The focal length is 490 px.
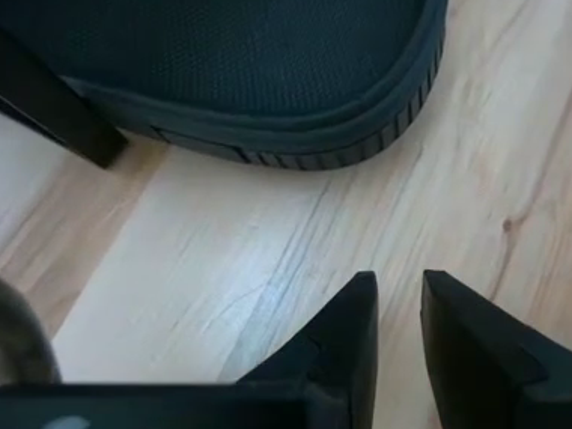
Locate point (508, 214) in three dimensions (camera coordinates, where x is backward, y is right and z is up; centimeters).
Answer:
(-12.6, 6.0, 0.0)

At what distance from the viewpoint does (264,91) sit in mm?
123

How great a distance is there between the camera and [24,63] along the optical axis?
0.362 ft

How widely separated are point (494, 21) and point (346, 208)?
76 mm

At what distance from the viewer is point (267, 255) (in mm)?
134

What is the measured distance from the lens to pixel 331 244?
0.432 feet

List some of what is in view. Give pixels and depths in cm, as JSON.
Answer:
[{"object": "black shelf leg", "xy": [3, 76], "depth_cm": 10.9}]

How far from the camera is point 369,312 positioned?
3.24 inches

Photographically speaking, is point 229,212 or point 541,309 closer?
point 541,309

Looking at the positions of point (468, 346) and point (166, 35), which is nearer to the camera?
point (468, 346)

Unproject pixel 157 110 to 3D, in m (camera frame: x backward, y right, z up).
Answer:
(-0.127, -0.032, 0.026)

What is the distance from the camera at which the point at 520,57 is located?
138mm

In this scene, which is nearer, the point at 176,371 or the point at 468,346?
the point at 468,346

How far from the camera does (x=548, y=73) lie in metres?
0.14

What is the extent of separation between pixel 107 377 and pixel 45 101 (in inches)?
2.71

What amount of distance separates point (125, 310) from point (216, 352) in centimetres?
2.7

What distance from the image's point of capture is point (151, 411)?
0.04m

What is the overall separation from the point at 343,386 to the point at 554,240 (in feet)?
0.30
